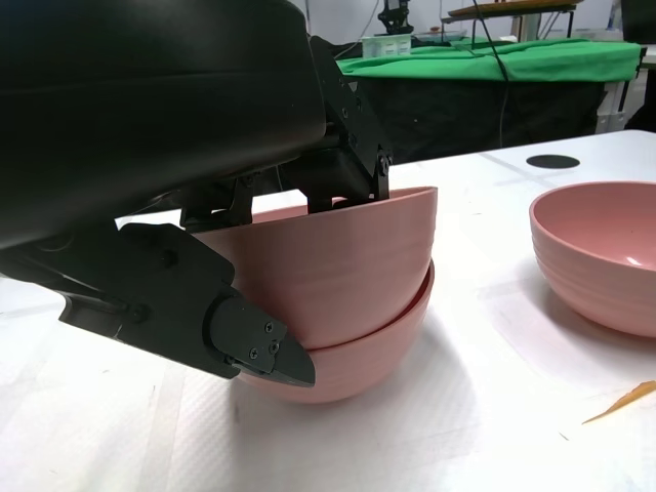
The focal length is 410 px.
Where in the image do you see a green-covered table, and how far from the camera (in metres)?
[492, 62], 0.851 metres

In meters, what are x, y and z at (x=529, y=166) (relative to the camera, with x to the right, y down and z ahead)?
(0.239, -0.097, 0.493)

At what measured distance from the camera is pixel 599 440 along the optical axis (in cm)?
16.9

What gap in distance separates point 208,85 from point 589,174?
19.27 inches

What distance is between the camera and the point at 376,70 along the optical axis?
82.4 cm

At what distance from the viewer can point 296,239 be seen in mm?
122

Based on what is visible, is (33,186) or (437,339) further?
(437,339)

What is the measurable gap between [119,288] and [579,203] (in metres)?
0.280

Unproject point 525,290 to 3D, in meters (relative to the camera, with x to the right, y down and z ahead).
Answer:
(0.127, 0.030, 0.268)

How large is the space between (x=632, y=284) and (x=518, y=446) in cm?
9.3

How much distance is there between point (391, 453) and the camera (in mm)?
174

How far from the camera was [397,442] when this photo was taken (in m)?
0.178

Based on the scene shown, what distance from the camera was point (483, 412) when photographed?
187mm

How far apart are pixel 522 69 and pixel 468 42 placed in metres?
0.367

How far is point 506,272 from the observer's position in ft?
0.956

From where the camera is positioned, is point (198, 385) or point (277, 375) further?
point (198, 385)

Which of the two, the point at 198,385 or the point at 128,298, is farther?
the point at 198,385

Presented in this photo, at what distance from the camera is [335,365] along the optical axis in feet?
0.497
